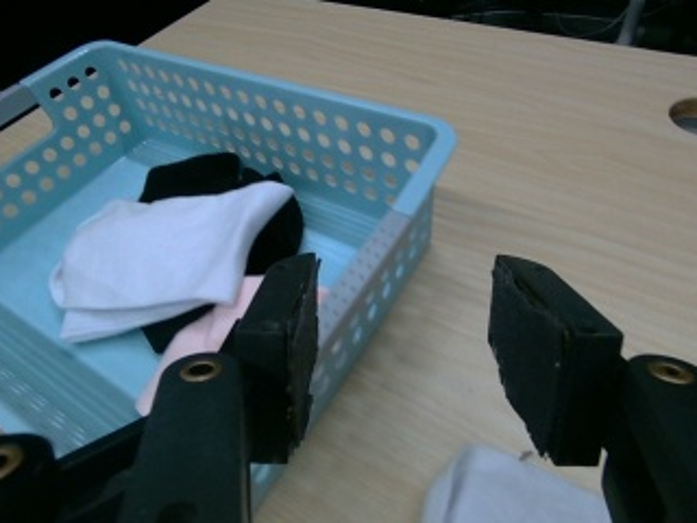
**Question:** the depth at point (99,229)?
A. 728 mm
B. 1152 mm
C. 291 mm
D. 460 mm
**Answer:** C. 291 mm

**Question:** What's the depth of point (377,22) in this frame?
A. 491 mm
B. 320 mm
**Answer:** A. 491 mm

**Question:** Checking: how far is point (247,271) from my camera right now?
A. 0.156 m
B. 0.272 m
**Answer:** B. 0.272 m

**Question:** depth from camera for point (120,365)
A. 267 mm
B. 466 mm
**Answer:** A. 267 mm

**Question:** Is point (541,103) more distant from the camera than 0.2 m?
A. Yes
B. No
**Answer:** A. Yes

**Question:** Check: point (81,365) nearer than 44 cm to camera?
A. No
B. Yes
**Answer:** B. Yes

